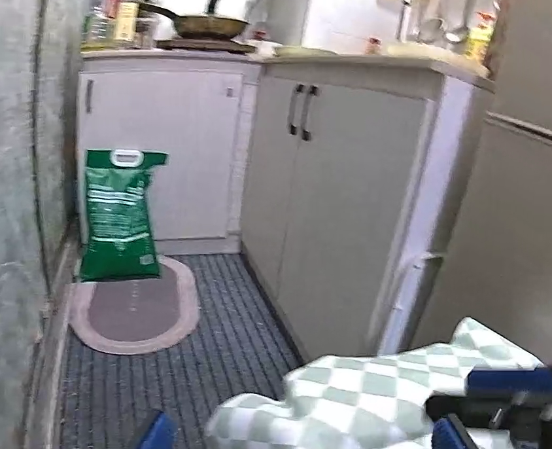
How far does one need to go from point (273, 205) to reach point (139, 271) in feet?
1.61

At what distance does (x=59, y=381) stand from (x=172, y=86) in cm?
92.8

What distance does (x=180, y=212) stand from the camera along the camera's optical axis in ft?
4.61

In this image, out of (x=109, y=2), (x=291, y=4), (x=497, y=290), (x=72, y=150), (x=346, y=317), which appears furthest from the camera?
(x=291, y=4)

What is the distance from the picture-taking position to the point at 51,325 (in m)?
0.82

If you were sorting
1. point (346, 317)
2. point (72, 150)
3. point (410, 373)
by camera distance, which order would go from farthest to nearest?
point (72, 150)
point (346, 317)
point (410, 373)

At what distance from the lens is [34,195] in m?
0.76

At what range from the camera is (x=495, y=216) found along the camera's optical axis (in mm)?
493

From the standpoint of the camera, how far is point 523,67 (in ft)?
1.43

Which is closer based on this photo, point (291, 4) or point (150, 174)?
point (150, 174)

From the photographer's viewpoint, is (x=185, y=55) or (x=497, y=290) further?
(x=185, y=55)

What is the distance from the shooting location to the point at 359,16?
51.47 inches

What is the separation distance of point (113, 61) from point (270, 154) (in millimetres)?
599

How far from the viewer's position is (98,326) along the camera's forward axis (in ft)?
3.28

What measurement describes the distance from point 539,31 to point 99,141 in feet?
3.99

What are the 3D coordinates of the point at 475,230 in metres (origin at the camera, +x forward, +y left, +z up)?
(0.530, -0.285, 0.002)

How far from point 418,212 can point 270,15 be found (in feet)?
4.69

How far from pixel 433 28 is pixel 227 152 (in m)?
0.84

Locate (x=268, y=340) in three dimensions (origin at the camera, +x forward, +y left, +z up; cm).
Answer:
(105.1, 2.2, -31.2)

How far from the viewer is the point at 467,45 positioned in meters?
1.01

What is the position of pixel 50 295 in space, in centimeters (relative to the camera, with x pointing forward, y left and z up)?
(88.4, 56.8, -15.0)

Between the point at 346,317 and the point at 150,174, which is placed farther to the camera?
the point at 150,174

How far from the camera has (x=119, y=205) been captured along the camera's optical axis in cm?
121.6
